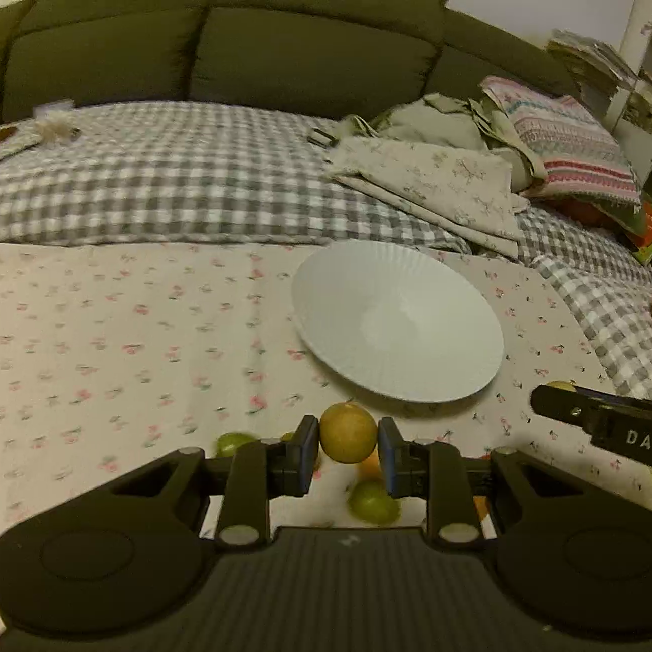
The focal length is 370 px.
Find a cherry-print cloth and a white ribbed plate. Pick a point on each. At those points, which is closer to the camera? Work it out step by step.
Cherry-print cloth: pixel (96, 360), depth ≈ 27.6 cm
White ribbed plate: pixel (393, 320), depth ≈ 39.0 cm
Comparison: 27.6 < 39.0
Answer: cherry-print cloth
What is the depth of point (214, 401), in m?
0.28
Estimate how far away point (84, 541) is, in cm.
4.8
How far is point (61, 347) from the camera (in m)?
0.27
